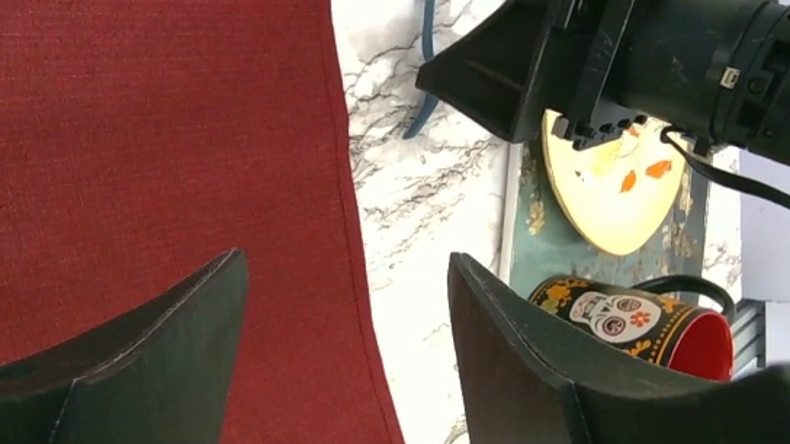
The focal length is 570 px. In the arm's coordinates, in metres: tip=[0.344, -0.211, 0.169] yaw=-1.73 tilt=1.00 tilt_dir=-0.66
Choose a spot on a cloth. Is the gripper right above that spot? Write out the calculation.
Cloth: pixel (125, 111)
Where the gripper would land: (165, 223)
Gap right in the image ~ -0.017 m
Gap up in the image ~ 0.052 m
Image right, in the arm's axes = (cos(yaw), sin(yaw)) = (cos(-1.73), sin(-1.73)) = (-0.159, -0.987)
Image up, in the arm's axes = (-sin(yaw), cos(yaw)) = (0.987, -0.159)
Move = gap right * image right + gap up * image up = -0.017 * (-0.159, -0.987) + 0.052 * (0.987, -0.159) = (0.054, 0.009) m
New position = tip + move = (0.344, -0.211) + (0.054, 0.009) = (0.398, -0.202) m
Distance to move = sqrt(0.054**2 + 0.009**2) = 0.055 m
Lined up (within 0.02 m)? 0.055 >= 0.02, so no
